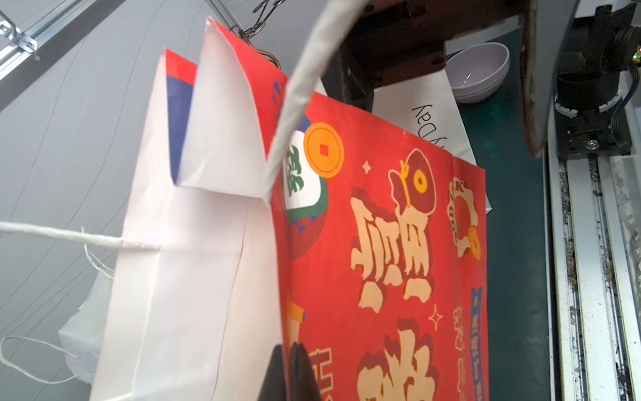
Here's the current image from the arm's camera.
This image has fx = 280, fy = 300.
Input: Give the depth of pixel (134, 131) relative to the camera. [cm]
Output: 64.1 cm.
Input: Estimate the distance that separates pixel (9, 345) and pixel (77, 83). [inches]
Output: 19.5 in.
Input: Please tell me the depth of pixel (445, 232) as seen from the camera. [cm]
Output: 17.5 cm.
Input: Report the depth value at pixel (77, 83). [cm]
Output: 55.0 cm.
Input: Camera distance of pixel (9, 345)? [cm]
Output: 45.1 cm.
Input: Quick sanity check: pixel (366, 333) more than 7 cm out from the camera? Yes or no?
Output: Yes.
